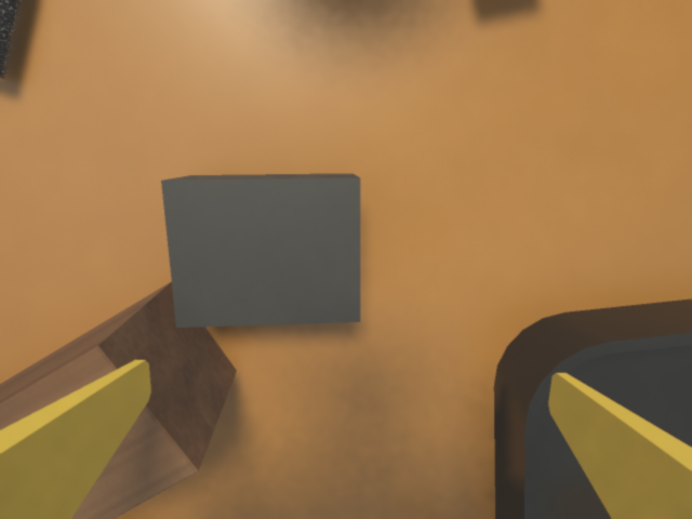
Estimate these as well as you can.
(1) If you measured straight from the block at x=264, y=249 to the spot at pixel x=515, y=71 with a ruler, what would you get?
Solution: I get 11.7 cm.
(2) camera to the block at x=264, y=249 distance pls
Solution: Maybe 14.7 cm.
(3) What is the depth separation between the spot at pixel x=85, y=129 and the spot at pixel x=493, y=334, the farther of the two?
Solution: It's 2.9 cm farther away.
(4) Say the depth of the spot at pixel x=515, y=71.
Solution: Its depth is about 17.1 cm.
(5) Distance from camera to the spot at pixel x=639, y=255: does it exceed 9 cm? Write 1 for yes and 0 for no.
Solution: 1
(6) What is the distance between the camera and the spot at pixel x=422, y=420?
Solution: That's 20.4 cm.
